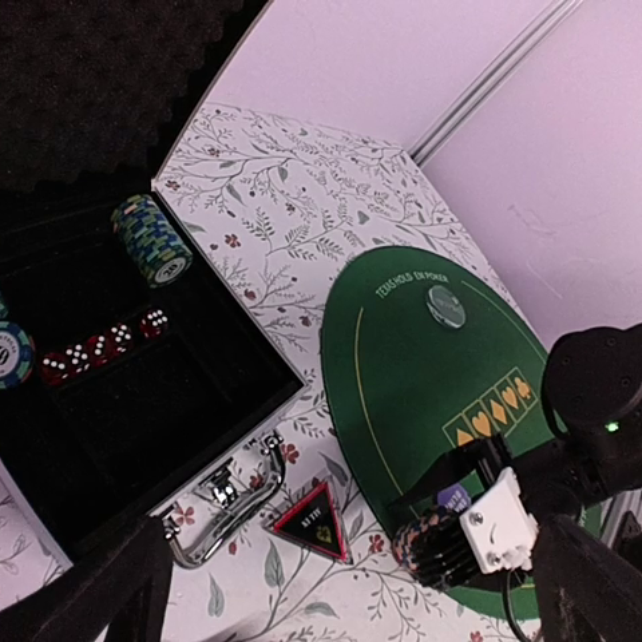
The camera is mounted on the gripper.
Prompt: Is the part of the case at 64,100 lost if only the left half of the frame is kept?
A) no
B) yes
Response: A)

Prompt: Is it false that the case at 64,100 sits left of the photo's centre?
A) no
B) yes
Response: A)

